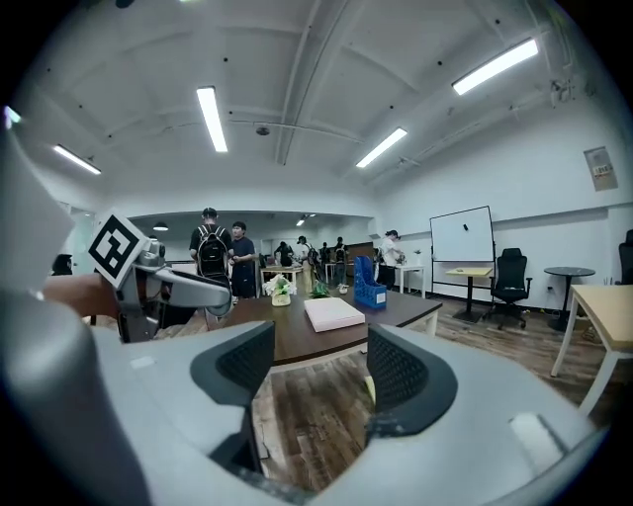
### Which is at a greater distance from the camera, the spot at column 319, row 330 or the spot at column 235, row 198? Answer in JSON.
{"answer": "spot at column 235, row 198"}

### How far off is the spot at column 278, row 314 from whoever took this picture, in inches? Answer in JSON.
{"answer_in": 30.9}

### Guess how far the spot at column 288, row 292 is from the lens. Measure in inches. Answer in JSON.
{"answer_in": 36.0}

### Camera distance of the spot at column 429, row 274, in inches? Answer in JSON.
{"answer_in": 107.7}

